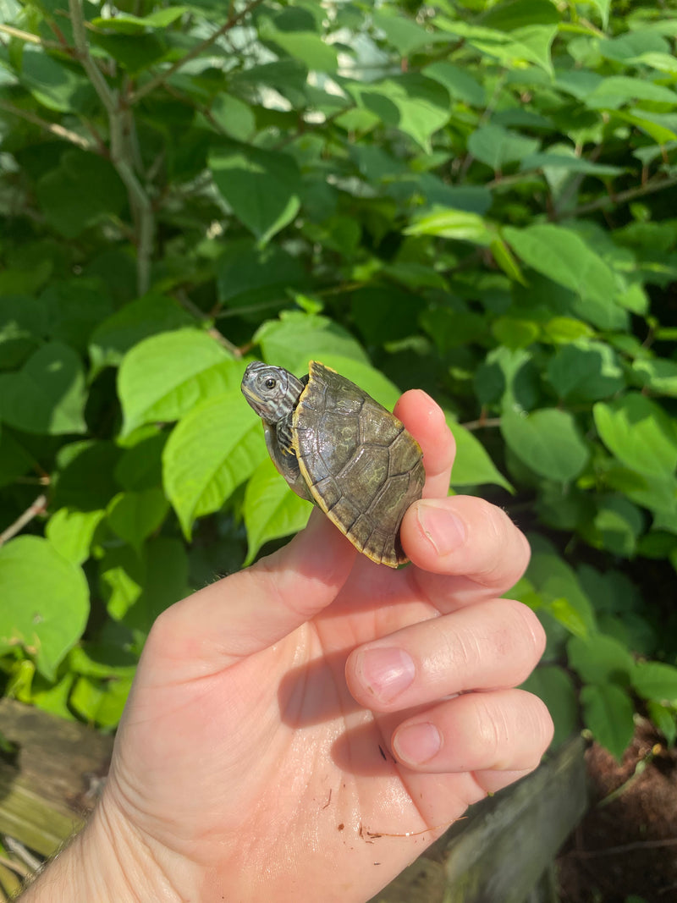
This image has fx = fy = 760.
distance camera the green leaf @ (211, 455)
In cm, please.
roughly 36.0 centimeters
